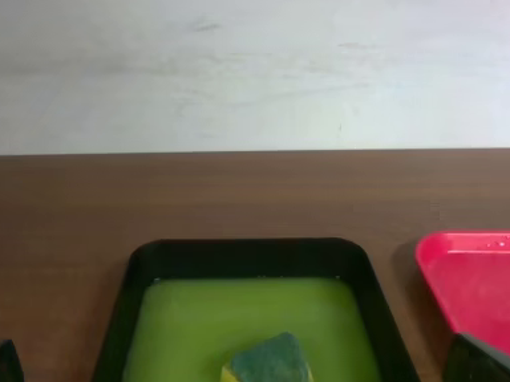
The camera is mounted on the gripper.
**Please tell me how far I should go up or down in the gripper's frame to center on the sponge seen at (266, 377). [cm] Positive means up.**
-13

**Let me know the depth of the sponge seen at (266, 377). [cm]**
26

**left or right to line up w/ the sponge seen at (266, 377)?**
right

